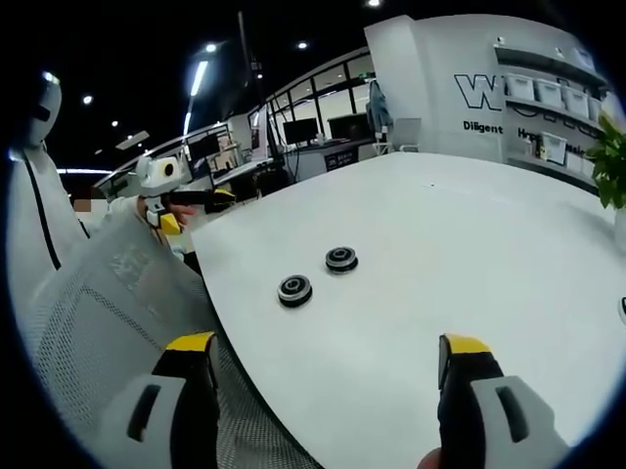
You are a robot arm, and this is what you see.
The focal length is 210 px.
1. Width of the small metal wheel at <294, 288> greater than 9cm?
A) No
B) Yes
A
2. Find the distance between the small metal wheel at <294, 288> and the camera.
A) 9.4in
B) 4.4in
A
